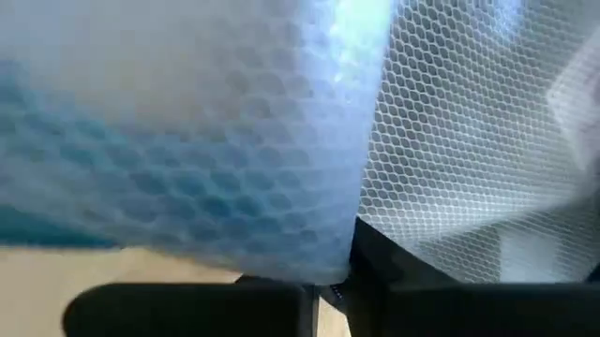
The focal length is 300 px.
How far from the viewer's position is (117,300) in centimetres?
3.4

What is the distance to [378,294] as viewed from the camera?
0.060m

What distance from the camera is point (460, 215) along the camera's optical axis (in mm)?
161

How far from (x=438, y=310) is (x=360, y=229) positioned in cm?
4.5

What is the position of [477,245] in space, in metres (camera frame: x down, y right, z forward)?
(0.043, 0.101, 0.171)

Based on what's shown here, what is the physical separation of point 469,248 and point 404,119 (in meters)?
0.086

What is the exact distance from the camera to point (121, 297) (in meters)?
0.034

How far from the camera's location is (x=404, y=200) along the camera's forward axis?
15.2 cm

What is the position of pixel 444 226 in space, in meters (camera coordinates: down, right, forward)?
(0.030, 0.077, 0.160)

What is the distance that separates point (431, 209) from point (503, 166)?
4.9 centimetres

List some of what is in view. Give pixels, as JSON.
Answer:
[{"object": "pouch", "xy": [235, 140]}]

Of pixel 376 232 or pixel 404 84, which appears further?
pixel 404 84

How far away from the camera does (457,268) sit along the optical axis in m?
0.169

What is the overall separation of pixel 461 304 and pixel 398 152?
117mm

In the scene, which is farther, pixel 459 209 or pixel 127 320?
pixel 459 209

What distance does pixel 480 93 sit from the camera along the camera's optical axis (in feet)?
0.500

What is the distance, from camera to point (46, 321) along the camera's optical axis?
150 mm

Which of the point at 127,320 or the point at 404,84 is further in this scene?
the point at 404,84
